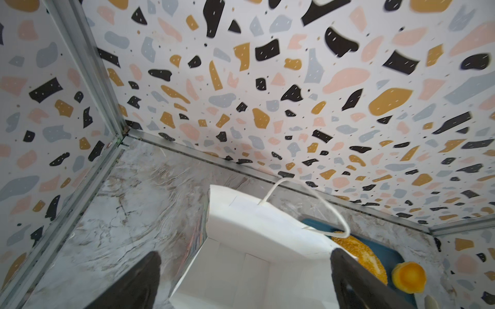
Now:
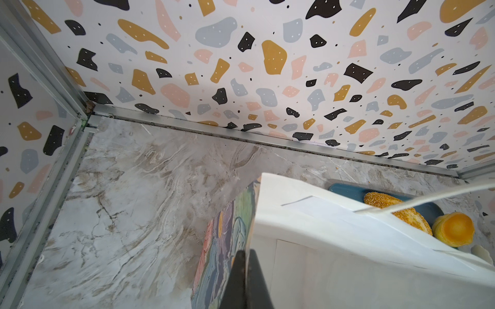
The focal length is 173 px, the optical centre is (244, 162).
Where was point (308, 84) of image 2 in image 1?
[286, 138]
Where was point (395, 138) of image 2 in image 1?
[364, 189]
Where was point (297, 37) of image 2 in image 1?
[276, 109]
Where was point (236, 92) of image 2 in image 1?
[233, 135]
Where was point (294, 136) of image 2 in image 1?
[279, 174]
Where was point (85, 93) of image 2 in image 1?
[125, 120]
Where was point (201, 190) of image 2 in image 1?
[195, 205]
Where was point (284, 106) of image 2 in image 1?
[269, 150]
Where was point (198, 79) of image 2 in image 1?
[207, 124]
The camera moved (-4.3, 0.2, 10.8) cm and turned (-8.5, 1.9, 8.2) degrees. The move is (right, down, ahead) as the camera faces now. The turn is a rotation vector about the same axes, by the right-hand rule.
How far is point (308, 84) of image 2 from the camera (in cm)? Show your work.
Same point in image 1: (286, 138)
Lens distortion: small
Corrected for the turn = (286, 138) rotated by (8.5, -1.9, -8.2) degrees = (276, 106)
Shift in x = 276 − 308 = -32 px
Pixels from centre = 276 − 244 = 32 px
Depth = (focal length × move right − pixels from centre × move ahead) / shift = (173 × (-4.3) − 32 × 10.8) / (-32) = (-743.9 − 345.6) / (-32) = -1089.5 / (-32) = 34.0 cm
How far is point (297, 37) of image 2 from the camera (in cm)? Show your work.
Same point in image 1: (276, 109)
Lens distortion: small, but non-square pixels can throw off triangulation
Estimated depth ≈ 26.4 cm
